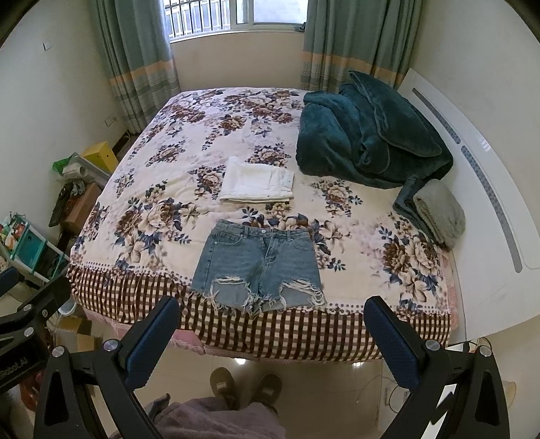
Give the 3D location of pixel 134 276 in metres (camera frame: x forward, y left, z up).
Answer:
(0.739, 0.545, -0.220)

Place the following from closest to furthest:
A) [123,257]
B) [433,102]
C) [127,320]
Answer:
[127,320] < [123,257] < [433,102]

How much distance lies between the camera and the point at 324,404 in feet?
2.767

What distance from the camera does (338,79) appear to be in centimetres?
159.1

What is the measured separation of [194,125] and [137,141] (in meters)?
0.467

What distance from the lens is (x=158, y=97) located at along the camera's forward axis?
1.843 meters

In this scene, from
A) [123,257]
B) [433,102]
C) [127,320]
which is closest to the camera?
[127,320]

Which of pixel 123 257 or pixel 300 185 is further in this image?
pixel 300 185

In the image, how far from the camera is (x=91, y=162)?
59.96 inches

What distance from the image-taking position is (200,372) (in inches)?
37.70

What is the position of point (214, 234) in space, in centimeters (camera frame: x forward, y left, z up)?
(84.9, 21.9, -5.9)

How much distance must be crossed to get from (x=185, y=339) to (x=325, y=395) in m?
0.834

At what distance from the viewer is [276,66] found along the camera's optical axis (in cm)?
162.7

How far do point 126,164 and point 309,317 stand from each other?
4.501 ft

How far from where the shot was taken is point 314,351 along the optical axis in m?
0.628

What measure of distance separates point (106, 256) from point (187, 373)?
77.2cm

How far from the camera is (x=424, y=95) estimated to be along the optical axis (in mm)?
1091

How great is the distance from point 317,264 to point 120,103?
2615mm

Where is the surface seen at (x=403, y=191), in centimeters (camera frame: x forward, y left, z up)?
(96.4, -67.8, 15.4)

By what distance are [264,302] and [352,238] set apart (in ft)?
1.460

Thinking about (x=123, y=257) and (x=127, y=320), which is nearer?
(x=127, y=320)

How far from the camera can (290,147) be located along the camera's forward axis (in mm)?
1166
